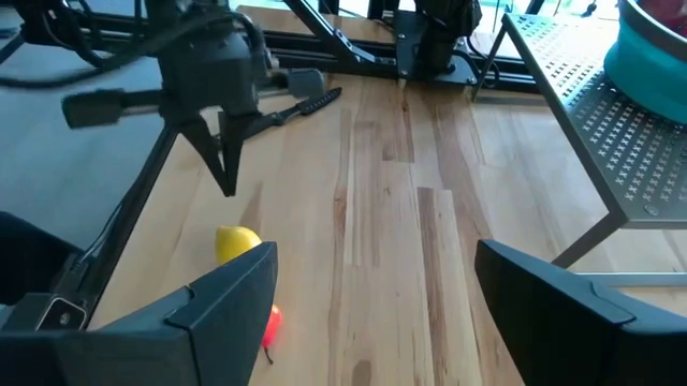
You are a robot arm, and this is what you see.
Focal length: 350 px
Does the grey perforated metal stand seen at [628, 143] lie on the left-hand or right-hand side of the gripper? right
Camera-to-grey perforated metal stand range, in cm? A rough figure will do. about 32 centimetres
